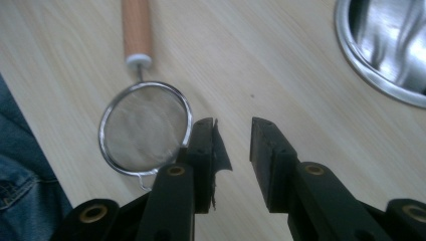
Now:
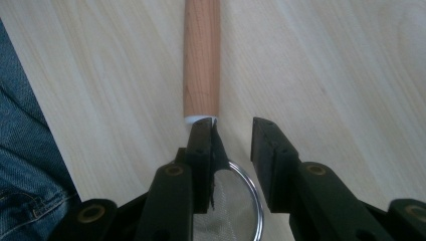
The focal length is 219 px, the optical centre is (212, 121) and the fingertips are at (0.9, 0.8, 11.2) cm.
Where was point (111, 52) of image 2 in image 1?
[69, 40]
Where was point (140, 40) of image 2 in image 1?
[92, 28]
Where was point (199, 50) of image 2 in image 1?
[131, 16]
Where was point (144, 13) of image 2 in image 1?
[94, 9]
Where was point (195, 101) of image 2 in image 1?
[131, 46]
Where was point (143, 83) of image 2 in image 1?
[96, 57]
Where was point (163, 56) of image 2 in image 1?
[111, 36]
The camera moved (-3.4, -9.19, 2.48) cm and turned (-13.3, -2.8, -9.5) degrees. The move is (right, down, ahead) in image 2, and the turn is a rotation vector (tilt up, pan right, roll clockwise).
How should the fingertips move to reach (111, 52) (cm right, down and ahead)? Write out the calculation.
Match in image 1: (69, 40)
Lens distortion: small
With the camera's turn undone = (69, 40) rotated by (13.3, 2.8, 9.5) degrees = (87, -46)
Parallax in y = -46 - 52 = -98 px
Pixels from centre = -46 - 121 = -167 px
Depth = (focal length * move down - pixels from centre * move ahead) / parallax = (219 * (-9.19) - (-167) * 2.48) / (-98) = (-2012.61 - (-414.16)) / (-98) = -1598.45 / (-98) = 16.3 cm
Right of the camera = (x - centre x) * depth / focal length = (111 - 212) * 16.3 / 219 = -7.5 cm
Down from the camera = (y - centre y) * depth / focal length = (52 - 121) * 16.3 / 219 = -5.1 cm
Offset = (right, down, depth) - fingertips = (-7.5, -5.1, 16.3) - (0.9, 0.8, 11.2) = (-8.4, -5.9, 5.1) cm
Would closing now pinch that exact spot? no
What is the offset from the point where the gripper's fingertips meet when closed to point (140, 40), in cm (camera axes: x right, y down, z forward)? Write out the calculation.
Match in image 1: (92, 28)
Lens distortion: small
With the camera's turn undone = (92, 28) rotated by (13.3, 2.8, 9.5) degrees = (112, -58)
Parallax in y = -58 - 40 = -98 px
Pixels from centre = -58 - 121 = -179 px
Depth = (focal length * move down - pixels from centre * move ahead) / parallax = (219 * (-9.19) - (-179) * 2.48) / (-98) = (-2012.61 - (-443.92)) / (-98) = -1568.69 / (-98) = 16.0 cm
Right of the camera = (x - centre x) * depth / focal length = (140 - 212) * 16.0 / 219 = -5.3 cm
Down from the camera = (y - centre y) * depth / focal length = (40 - 121) * 16.0 / 219 = -5.9 cm
Offset = (right, down, depth) - fingertips = (-5.3, -5.9, 16.0) - (0.9, 0.8, 11.2) = (-6.2, -6.7, 4.8) cm
Would closing now pinch that exact spot? no
